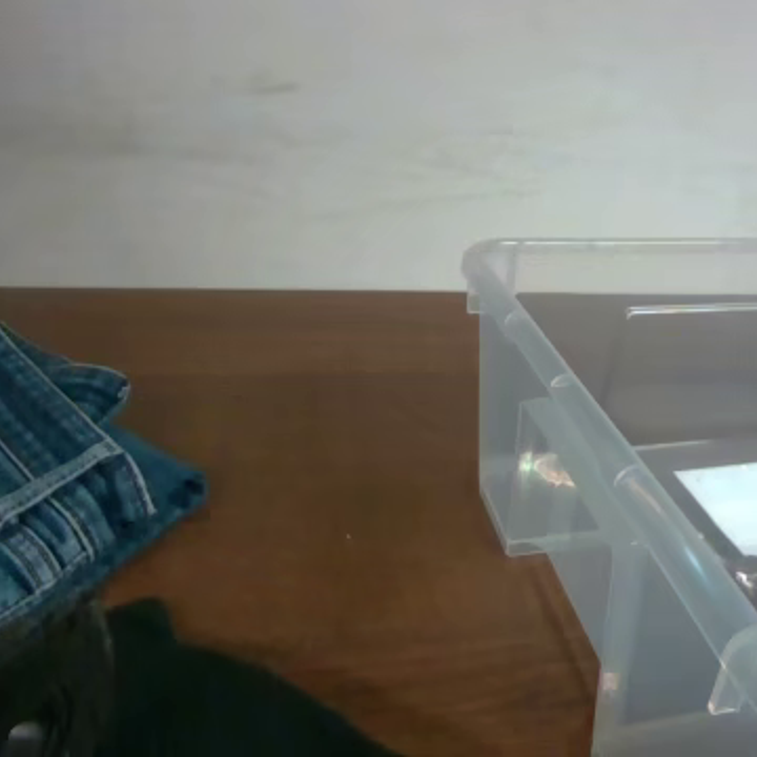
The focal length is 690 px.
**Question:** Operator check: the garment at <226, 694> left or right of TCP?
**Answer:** Left.

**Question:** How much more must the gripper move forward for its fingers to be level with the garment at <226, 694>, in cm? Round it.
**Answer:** 11 centimetres.

